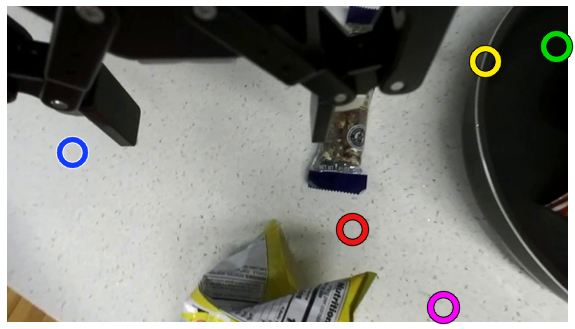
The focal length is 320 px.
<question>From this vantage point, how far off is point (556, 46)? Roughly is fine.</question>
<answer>Around 263 mm.</answer>
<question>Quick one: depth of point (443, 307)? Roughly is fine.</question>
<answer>About 239 mm.</answer>
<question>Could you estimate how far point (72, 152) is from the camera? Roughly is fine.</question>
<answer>It's 295 mm away.</answer>
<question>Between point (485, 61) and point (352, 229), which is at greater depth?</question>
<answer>It would be point (352, 229).</answer>
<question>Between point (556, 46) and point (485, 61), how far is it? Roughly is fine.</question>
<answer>Roughly 108 mm in a straight line.</answer>
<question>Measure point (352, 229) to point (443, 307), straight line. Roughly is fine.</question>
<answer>About 86 mm, straight-line.</answer>
